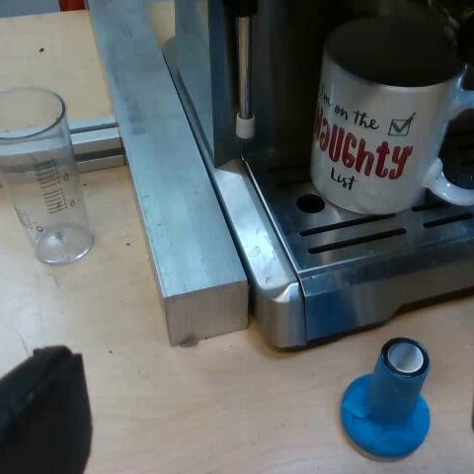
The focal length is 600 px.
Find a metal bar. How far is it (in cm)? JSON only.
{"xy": [160, 177], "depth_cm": 41.4}
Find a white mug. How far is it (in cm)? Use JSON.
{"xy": [393, 133], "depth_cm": 33.5}
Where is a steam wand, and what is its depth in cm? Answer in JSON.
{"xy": [242, 74], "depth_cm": 36.7}
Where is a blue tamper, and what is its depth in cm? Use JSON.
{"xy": [389, 400], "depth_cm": 31.1}
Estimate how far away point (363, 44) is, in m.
0.35
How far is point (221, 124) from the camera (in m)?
0.40
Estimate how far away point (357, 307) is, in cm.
36.3
